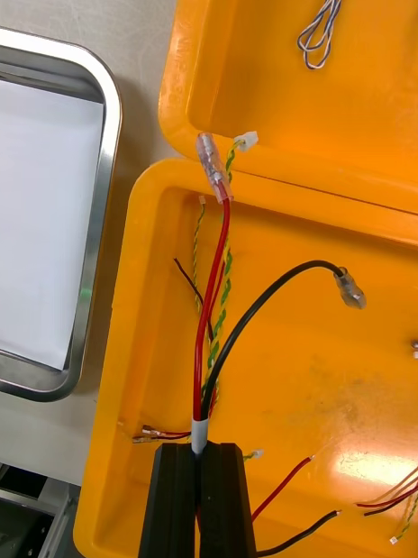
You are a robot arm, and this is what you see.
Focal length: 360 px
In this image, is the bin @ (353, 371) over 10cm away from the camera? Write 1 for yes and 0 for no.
1
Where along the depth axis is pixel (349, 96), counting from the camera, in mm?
Maybe 230mm.
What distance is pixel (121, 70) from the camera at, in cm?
Pixel (121, 70) sits about 24.3cm away.
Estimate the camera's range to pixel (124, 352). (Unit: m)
That's 0.221m.
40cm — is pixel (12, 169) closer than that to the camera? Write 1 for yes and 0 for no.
1
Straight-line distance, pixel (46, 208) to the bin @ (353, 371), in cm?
Straight line: 26.9cm.
